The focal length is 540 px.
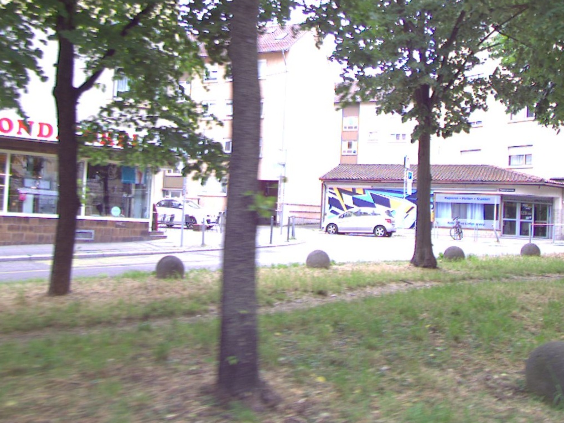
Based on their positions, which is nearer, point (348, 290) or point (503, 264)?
point (348, 290)

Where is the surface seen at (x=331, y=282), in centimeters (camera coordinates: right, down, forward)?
(74, 104, 837)

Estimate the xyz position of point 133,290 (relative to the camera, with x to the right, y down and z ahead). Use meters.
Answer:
(-2.07, 1.06, 7.52)

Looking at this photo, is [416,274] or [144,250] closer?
[416,274]

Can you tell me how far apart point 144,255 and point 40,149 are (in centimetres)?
521

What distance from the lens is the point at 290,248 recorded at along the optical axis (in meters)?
16.1

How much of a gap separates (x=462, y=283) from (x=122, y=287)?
510 cm

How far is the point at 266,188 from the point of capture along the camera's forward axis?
3.61m

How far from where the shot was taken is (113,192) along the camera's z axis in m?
22.1

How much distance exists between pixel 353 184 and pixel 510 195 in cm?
1228

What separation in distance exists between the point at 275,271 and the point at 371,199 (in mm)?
27224

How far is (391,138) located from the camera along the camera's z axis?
62.9 meters

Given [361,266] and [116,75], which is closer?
[116,75]

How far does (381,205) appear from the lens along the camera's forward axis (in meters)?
35.7

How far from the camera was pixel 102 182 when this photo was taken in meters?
22.0

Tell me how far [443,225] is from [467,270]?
24.6m

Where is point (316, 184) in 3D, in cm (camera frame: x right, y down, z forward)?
(281, -220, 4541)

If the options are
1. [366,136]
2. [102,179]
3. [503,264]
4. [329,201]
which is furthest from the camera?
[366,136]

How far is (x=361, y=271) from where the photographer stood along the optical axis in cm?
944

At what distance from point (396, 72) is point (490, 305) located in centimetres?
508

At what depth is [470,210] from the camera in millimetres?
33855

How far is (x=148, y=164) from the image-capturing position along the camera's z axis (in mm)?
7910

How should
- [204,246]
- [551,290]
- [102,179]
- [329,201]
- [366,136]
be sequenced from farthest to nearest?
[366,136] > [329,201] > [102,179] > [204,246] > [551,290]
